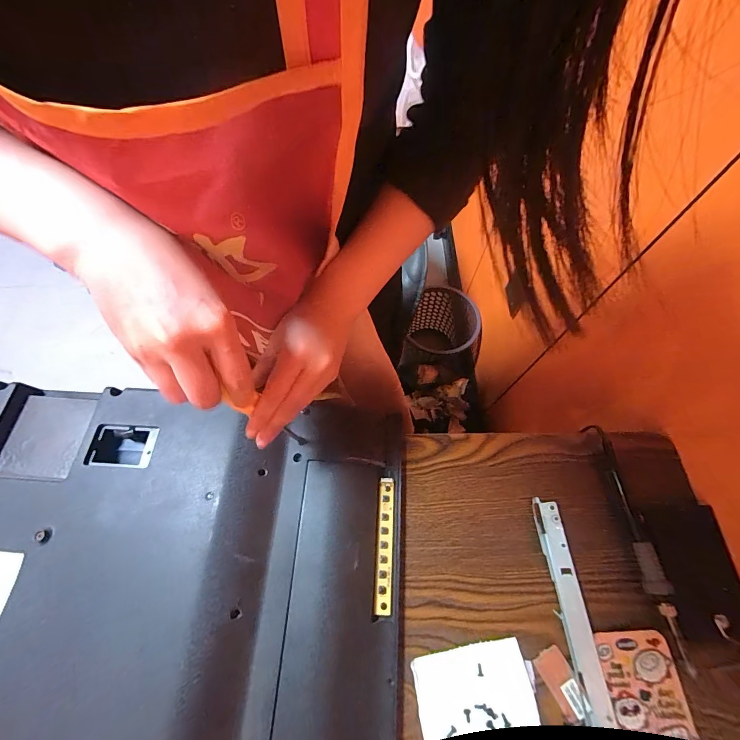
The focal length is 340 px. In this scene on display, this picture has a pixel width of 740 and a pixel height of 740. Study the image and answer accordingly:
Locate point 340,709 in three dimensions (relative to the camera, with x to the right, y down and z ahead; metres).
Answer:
(-0.023, 0.271, 0.276)

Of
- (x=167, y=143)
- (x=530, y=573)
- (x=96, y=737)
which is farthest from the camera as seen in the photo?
(x=530, y=573)

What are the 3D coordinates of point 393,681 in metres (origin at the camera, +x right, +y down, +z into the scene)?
(0.021, 0.268, 0.298)

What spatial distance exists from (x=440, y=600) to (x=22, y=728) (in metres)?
0.334

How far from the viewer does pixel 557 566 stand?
0.336 metres

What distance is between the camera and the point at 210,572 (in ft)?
0.965

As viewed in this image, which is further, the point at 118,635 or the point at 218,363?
the point at 118,635

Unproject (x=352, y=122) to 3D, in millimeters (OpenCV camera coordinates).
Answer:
(-9, -121, 168)

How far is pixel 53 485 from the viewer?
33.1 cm

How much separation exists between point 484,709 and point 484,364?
83.1cm

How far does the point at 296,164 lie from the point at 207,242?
0.069 meters

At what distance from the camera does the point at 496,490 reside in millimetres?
379

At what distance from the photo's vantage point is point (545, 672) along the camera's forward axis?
1.002ft

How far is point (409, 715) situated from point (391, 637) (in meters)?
0.060

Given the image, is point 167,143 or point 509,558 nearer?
point 167,143

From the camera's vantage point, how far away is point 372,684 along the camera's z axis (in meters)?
0.292

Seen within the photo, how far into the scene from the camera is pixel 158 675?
261 mm

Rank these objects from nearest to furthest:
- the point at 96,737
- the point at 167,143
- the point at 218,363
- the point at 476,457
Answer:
the point at 167,143
the point at 218,363
the point at 96,737
the point at 476,457

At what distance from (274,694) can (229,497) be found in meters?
0.157

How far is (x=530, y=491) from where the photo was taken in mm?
370

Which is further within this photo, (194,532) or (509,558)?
(509,558)

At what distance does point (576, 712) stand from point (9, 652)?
1.511 feet

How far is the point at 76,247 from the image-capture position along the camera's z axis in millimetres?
185
